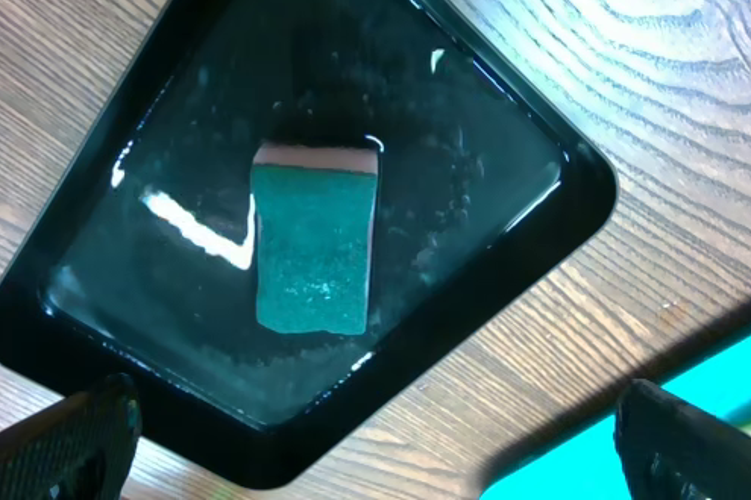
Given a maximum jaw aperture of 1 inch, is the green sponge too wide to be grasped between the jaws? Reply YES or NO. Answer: YES
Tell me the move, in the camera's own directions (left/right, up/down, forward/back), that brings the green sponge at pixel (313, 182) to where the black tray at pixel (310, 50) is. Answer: left 0.1 inches, then up 2.3 inches, then forward 0.1 inches
